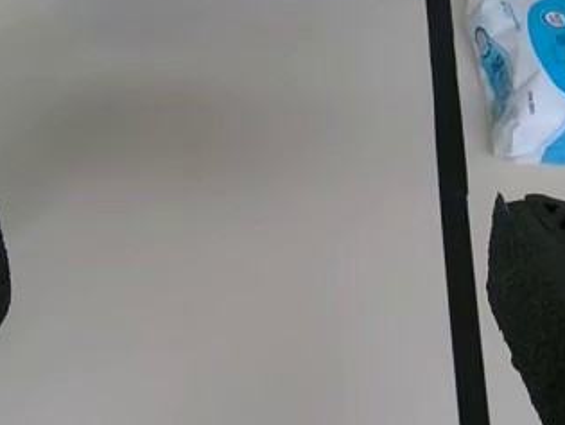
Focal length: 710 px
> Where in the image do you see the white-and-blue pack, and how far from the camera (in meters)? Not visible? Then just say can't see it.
553,74, 0.436 m
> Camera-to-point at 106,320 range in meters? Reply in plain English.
The range from the camera to the point at 106,320 is 0.438 m.
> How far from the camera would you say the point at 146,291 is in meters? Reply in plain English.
The camera sees the point at 146,291 at a depth of 0.445 m.
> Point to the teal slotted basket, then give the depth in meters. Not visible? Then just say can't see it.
can't see it
